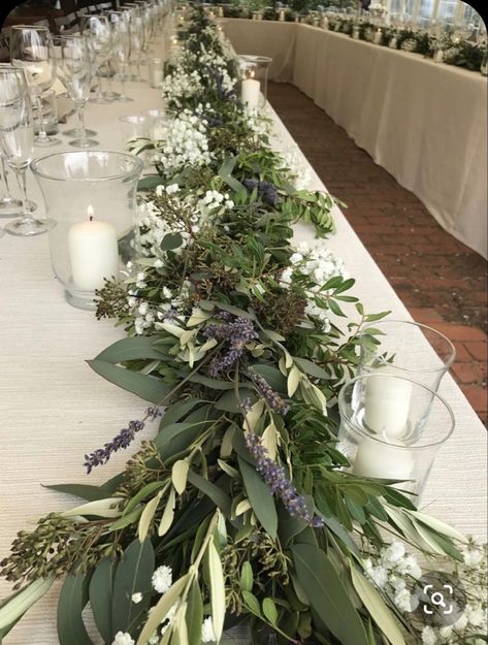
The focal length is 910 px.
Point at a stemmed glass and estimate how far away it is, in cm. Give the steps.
Location: (35, 67)
Opposite edges: (28, 26), (47, 146)
Span in the image = √((47 − 28)² + (146 − 26)²) = 121 px
True span ≈ 20.5 cm
Distance from the camera = focal length × true span ÷ span in the image = 910 × 20.5 ÷ 121 = 154.2 cm
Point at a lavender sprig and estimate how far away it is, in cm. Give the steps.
Location: (280, 482)
Opposite edges: (246, 434), (316, 527)
Span in the image = √((316 − 246)² + (527 − 434)²) = 116 px
True span ≈ 9.2 cm
Distance from the camera = focal length × true span ÷ span in the image = 910 × 9.2 ÷ 116 = 72.2 cm
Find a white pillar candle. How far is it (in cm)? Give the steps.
Location: (92, 252)
Opposite edges: (91, 206), (92, 290)
Span in the image = √((92 − 91)² + (290 − 206)²) = 84 px
True span ≈ 9.9 cm
Distance from the camera = focal length × true span ÷ span in the image = 910 × 9.9 ÷ 84 = 107.2 cm
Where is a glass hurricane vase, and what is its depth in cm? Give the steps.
Location: (89, 217)
Opposite edges: (87, 308), (89, 151)
Span in the image = √((89 − 87)² + (308 − 151)²) = 157 px
True span ≈ 19.0 cm
Distance from the camera = focal length × true span ÷ span in the image = 910 × 19.0 ÷ 157 = 110.1 cm
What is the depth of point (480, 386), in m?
2.282
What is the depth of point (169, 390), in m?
0.900
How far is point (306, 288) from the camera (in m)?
0.964
